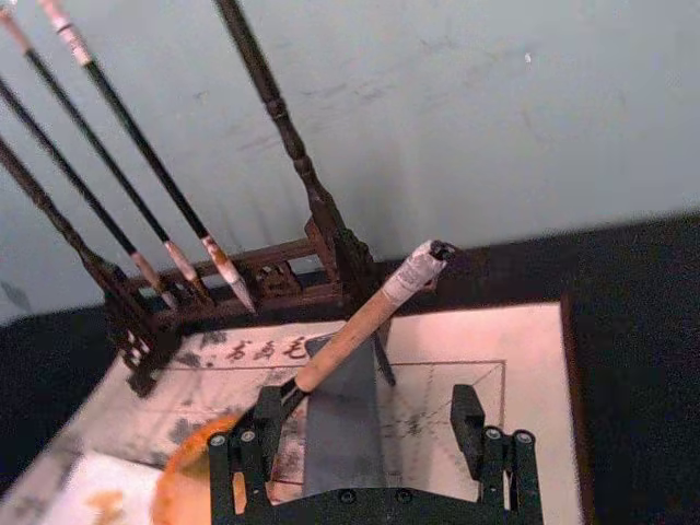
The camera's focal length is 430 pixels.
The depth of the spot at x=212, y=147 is 44.1 centimetres.
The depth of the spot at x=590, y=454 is 22.9 centimetres.
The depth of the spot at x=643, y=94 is 30.3 centimetres.
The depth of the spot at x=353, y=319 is 22.3 centimetres.
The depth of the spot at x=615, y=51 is 29.2 centimetres.
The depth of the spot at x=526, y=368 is 28.5 centimetres.
